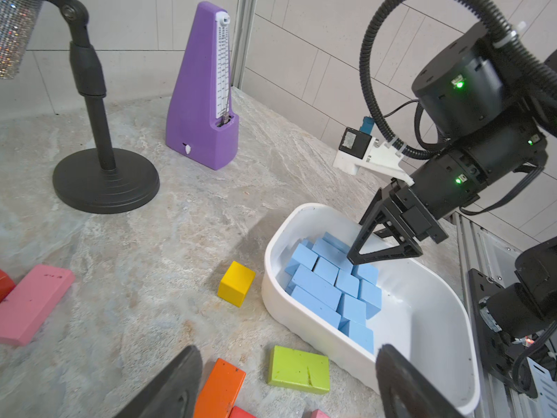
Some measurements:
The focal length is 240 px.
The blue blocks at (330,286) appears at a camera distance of 27.6 cm.
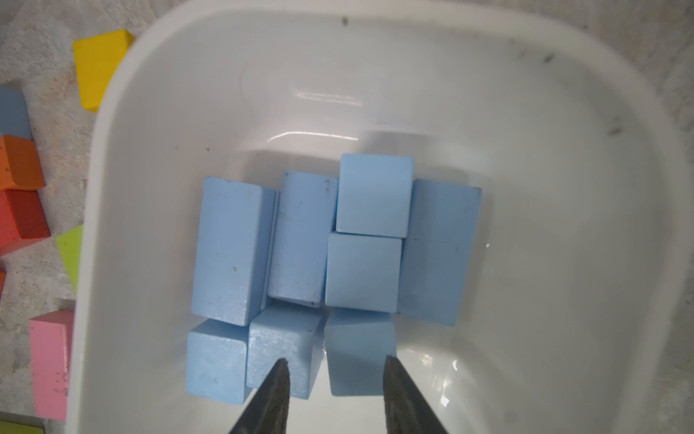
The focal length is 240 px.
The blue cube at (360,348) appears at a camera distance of 10.6 cm.
